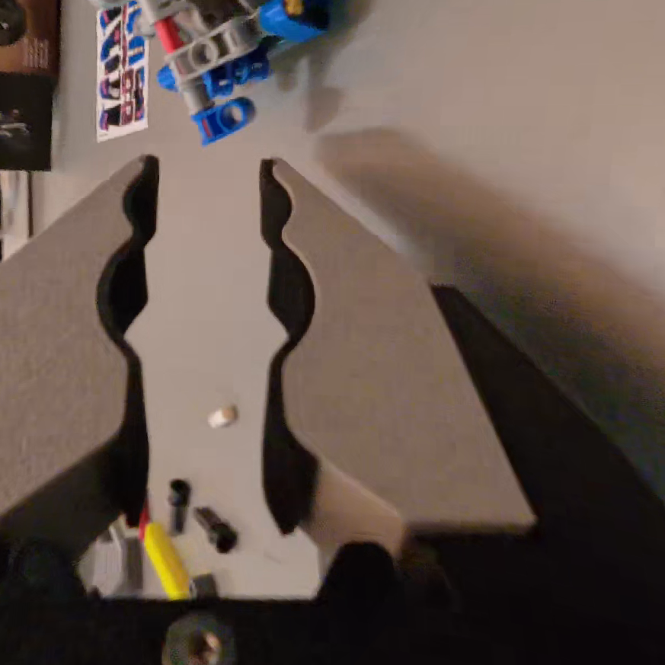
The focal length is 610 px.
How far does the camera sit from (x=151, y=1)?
12.8 cm

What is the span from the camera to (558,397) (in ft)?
0.291

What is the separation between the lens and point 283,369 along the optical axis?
8.4 centimetres

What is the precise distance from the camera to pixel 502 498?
2.96 inches

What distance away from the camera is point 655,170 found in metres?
0.095

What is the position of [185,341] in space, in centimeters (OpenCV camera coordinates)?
(-5.9, 0.2, 23.4)

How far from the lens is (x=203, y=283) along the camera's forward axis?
0.710ft

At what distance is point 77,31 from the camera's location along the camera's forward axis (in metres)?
0.338

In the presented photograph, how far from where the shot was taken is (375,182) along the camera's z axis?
0.139 metres

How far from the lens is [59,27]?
0.368 m
